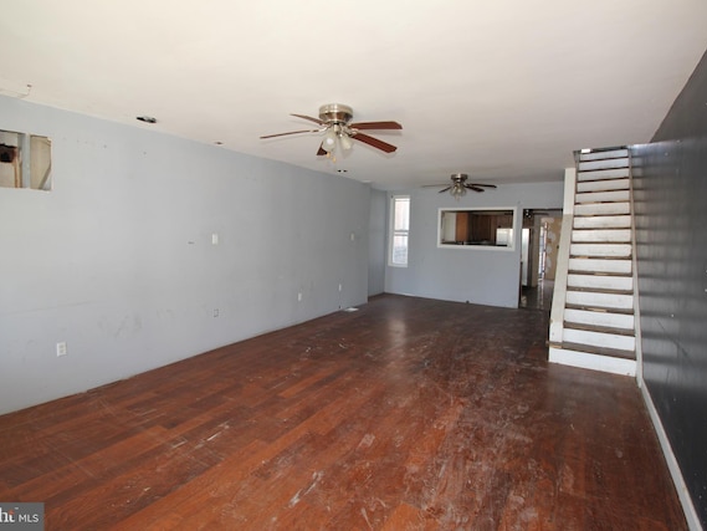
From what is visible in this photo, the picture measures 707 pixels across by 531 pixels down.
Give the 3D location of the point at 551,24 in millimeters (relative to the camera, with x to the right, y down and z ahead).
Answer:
(894, -1089, 1699)

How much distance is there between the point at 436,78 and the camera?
229 cm

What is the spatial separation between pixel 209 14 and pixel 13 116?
210 cm

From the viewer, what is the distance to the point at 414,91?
249 cm

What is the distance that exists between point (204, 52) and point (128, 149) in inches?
72.3

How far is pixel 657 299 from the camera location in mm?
2962

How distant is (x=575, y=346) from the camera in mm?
4073

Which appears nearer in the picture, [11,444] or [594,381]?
[11,444]

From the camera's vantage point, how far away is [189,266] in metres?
3.98

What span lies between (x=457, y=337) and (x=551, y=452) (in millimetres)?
2624

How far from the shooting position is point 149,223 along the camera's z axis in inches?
141

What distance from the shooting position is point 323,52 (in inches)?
78.2

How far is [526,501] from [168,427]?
7.50 feet

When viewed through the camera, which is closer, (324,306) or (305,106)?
(305,106)

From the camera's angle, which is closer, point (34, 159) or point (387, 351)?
point (34, 159)

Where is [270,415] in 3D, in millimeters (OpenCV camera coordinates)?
(-617, 1117, 2800)

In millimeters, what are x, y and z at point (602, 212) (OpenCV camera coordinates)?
(3299, -708, 4983)

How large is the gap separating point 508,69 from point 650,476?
2473 mm

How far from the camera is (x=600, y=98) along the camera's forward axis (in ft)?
8.56

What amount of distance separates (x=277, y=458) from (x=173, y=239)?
249cm

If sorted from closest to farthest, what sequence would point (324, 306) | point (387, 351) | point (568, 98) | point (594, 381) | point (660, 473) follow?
1. point (660, 473)
2. point (568, 98)
3. point (594, 381)
4. point (387, 351)
5. point (324, 306)

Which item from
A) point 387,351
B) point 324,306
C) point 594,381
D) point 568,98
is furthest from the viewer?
point 324,306

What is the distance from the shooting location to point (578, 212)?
5187 mm
